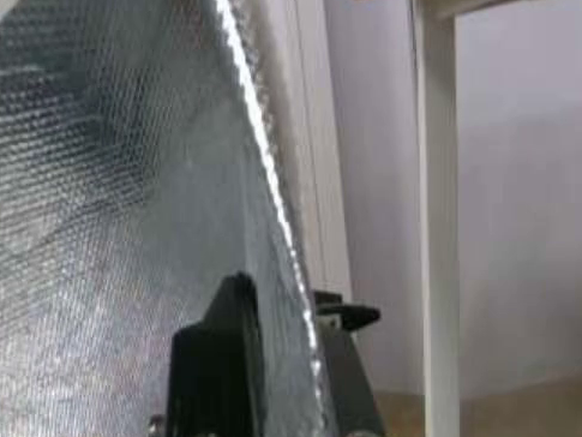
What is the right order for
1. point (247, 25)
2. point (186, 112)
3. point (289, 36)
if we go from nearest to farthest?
point (247, 25) < point (186, 112) < point (289, 36)

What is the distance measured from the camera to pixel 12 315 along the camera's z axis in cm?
16.2

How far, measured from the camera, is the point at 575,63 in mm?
1376

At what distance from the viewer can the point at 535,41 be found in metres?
1.36

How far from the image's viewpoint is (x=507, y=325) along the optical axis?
56.26 inches

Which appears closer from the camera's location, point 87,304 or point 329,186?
point 87,304

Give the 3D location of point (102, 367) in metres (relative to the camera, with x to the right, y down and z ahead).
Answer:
(-0.058, 0.035, 0.173)

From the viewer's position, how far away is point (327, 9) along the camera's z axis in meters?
1.29

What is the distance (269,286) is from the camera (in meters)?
0.12

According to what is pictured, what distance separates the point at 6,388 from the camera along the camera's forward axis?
0.16 metres

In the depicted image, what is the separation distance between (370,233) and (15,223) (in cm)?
128.8

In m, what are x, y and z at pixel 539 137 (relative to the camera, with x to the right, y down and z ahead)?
(0.537, -0.128, 1.388)

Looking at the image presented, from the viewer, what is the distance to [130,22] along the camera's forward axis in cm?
15.4

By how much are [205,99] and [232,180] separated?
1.8 cm

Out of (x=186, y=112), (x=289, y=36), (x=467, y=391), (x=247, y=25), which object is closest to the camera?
(x=247, y=25)

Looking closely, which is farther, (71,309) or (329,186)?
(329,186)

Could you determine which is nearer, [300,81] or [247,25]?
[247,25]

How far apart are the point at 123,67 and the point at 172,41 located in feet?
0.05

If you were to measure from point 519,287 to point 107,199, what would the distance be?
1383 millimetres

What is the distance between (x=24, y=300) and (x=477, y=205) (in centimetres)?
131.6

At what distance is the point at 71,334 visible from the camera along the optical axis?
0.17 m

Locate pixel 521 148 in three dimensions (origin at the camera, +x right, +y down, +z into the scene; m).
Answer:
(0.499, -0.111, 1.385)

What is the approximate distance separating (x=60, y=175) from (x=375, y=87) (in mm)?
1224
